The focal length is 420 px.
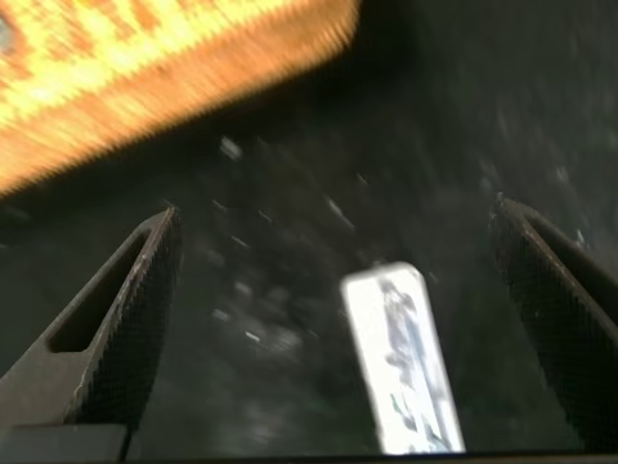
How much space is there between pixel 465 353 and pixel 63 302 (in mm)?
195

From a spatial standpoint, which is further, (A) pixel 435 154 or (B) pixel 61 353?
(A) pixel 435 154

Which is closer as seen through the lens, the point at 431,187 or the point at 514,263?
the point at 514,263

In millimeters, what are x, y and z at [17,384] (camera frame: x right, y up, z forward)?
(-49, -25, 68)

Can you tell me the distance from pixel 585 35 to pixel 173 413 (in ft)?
0.905

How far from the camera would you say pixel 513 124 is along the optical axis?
0.681ft

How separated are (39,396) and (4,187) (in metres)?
0.160

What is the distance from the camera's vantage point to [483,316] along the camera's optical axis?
208 mm

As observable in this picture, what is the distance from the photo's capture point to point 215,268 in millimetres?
197

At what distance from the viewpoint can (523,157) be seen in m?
0.208

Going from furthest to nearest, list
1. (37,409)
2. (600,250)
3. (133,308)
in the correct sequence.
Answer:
(600,250) → (133,308) → (37,409)

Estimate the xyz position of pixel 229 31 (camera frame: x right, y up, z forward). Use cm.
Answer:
(-2.6, 6.5, 13.4)

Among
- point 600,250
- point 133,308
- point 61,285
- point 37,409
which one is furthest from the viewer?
point 600,250

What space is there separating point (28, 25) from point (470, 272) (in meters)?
0.234

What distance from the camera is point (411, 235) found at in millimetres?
204

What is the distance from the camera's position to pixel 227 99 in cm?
19.6

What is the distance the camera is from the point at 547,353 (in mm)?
92

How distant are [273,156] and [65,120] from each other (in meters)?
0.088

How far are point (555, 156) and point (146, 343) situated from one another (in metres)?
0.208

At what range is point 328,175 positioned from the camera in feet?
0.658

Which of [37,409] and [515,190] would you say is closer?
[37,409]

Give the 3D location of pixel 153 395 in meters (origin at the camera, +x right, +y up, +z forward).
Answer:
(-0.074, -0.077, 0.195)

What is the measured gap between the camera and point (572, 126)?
0.689ft
